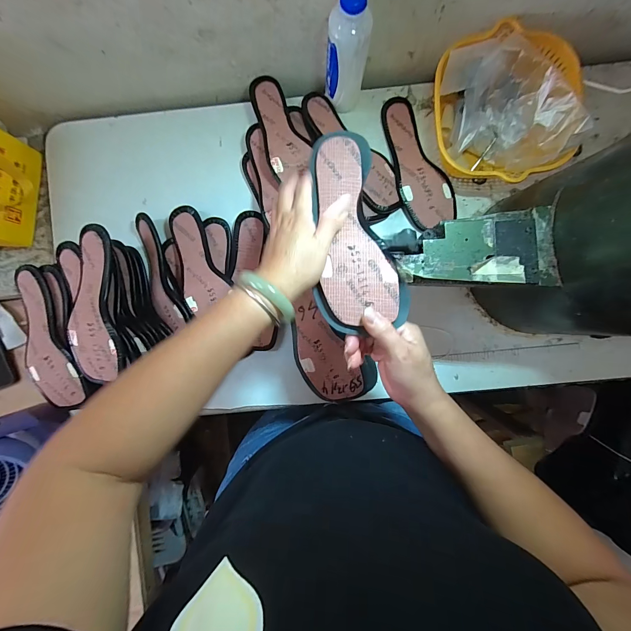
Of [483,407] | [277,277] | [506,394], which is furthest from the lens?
[506,394]

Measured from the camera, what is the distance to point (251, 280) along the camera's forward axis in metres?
0.316

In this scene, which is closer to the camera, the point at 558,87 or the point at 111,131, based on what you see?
the point at 558,87

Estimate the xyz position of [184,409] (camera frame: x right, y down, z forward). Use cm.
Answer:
(-11.2, 8.0, 27.2)

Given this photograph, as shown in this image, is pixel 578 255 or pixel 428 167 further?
pixel 428 167

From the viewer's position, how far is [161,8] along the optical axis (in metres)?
0.397

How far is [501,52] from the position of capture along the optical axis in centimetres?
43.5

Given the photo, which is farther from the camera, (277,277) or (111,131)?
(111,131)

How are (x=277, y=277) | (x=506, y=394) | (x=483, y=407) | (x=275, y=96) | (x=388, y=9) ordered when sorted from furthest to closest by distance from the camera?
1. (x=506, y=394)
2. (x=483, y=407)
3. (x=275, y=96)
4. (x=388, y=9)
5. (x=277, y=277)

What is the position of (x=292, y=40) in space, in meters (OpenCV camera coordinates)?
(-0.033, -0.393, 0.453)

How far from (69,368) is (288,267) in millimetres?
390

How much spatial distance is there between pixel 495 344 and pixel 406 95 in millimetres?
441

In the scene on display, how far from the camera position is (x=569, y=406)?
2.117ft

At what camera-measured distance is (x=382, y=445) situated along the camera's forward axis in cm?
32.9

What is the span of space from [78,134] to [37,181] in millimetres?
117

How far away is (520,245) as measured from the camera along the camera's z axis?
344mm

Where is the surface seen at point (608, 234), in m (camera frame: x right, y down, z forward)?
(0.264, -0.073, 0.286)

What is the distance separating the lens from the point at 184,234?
1.680 ft

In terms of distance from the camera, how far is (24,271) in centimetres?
47.0

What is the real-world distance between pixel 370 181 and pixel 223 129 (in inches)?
10.59

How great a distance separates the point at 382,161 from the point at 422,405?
0.385 metres

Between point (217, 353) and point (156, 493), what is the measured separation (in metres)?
0.777

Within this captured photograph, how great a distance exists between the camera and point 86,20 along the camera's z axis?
15.54 inches
